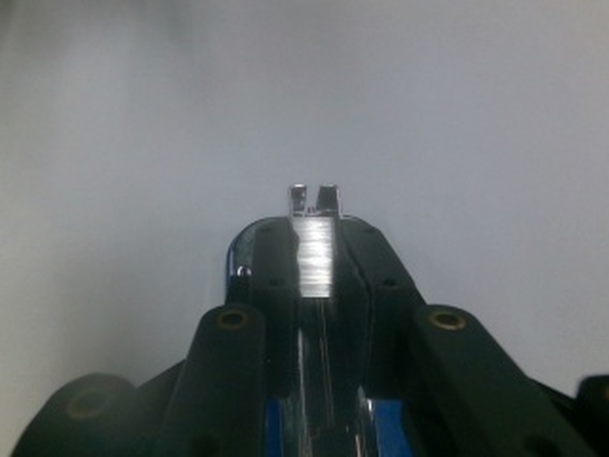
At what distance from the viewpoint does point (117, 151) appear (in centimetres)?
17.8

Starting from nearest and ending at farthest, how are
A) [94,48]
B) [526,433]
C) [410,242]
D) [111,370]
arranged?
[526,433] → [111,370] → [410,242] → [94,48]

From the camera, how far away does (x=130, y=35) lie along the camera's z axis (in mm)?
217

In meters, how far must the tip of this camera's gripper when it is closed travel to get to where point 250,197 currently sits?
0.064

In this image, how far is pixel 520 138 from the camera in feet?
0.628

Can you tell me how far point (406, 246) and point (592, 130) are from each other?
0.363 feet

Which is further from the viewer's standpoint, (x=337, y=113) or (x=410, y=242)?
(x=337, y=113)

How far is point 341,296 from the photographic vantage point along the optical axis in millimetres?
90

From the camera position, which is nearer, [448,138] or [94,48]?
[448,138]

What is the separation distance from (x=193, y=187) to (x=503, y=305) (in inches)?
4.97

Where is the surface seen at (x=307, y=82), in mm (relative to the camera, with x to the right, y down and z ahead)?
(1, -72, 204)

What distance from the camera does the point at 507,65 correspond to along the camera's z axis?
21.6cm

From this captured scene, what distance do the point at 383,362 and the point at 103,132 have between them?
165mm

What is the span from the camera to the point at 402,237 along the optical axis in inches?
6.42

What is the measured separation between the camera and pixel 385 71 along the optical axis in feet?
0.690

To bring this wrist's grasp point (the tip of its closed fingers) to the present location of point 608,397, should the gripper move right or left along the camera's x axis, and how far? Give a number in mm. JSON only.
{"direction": "right", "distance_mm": 41}

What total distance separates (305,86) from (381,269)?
0.144 meters

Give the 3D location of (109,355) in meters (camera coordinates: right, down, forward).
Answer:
(-0.066, 0.043, 0.135)

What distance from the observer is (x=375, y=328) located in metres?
0.076

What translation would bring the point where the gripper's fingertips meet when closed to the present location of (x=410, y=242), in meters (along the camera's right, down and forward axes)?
(0.039, -0.001, 0.049)

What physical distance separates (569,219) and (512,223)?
0.023m

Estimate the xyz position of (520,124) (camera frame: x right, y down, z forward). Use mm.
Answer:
(99, -48, 195)

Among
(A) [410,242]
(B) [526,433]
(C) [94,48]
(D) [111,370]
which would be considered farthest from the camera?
(C) [94,48]

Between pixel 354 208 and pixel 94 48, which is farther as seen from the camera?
pixel 94 48

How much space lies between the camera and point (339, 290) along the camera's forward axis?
0.091 metres

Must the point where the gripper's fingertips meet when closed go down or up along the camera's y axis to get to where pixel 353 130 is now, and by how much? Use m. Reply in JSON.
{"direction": "up", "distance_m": 0.051}

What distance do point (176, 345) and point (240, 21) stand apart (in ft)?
0.583
